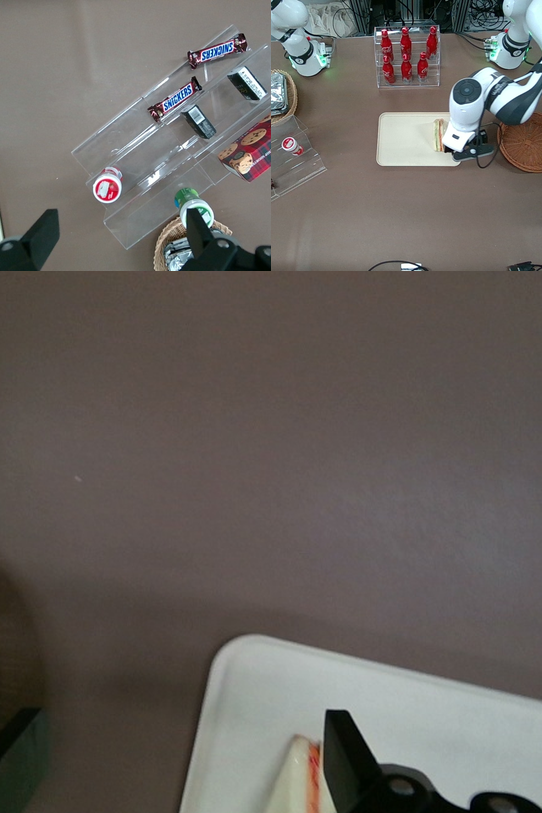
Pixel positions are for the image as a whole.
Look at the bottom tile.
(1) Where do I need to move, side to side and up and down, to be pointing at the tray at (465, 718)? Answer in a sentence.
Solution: The sideways and vertical offset from the gripper's axis to the tray at (465, 718) is 187 mm right and 87 mm down.
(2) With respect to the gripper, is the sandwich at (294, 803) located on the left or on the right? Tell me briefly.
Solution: Measured against the claw, the sandwich at (294, 803) lies right.
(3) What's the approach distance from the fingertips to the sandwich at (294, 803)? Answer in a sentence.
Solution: The gripper's remaining advance to be level with the sandwich at (294, 803) is 160 mm.
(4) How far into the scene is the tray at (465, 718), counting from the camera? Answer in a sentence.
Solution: The distance from the camera to the tray at (465, 718) is 340 mm.
